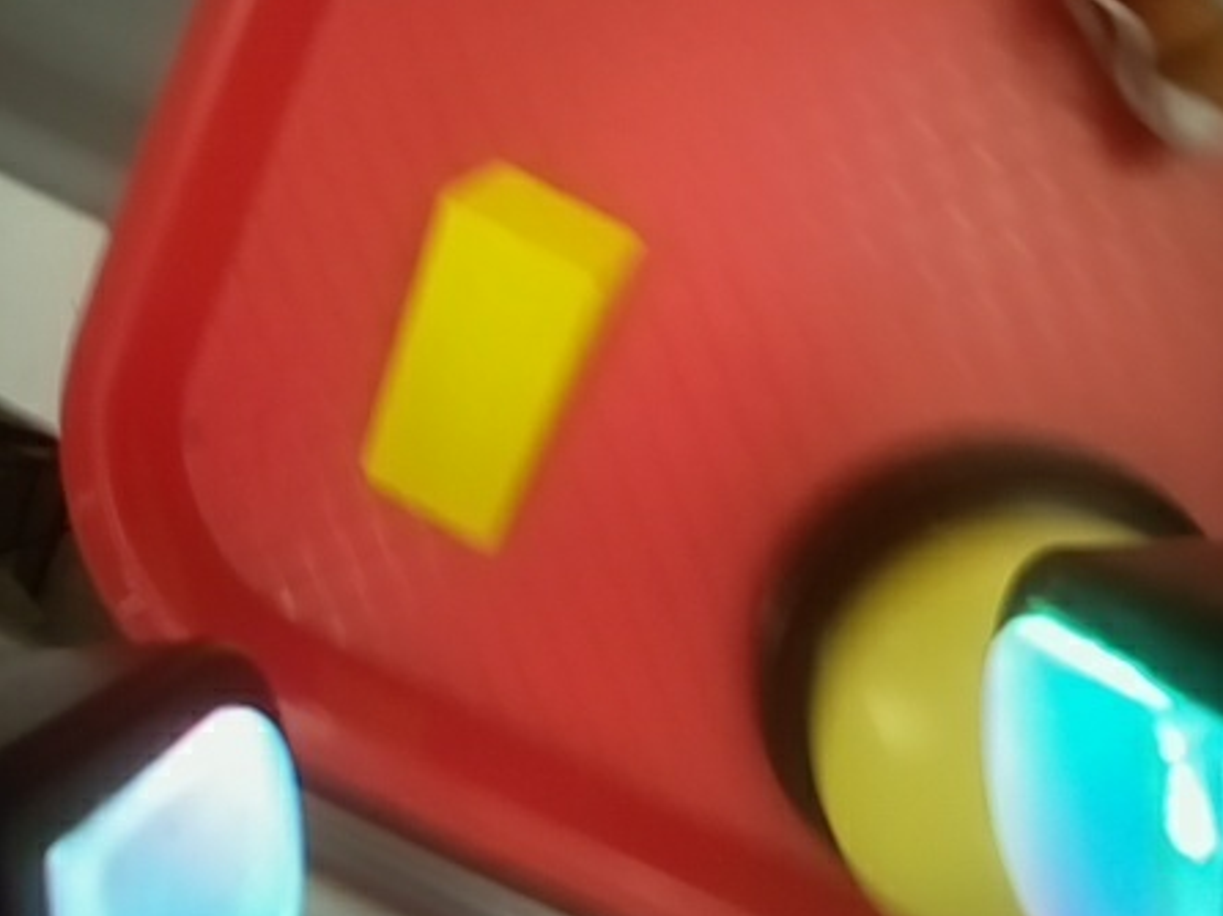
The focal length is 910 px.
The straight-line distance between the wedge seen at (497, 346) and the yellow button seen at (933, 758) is 0.09 metres.
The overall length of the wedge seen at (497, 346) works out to 0.06 metres.
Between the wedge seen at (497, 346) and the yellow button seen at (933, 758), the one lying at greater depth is the wedge.
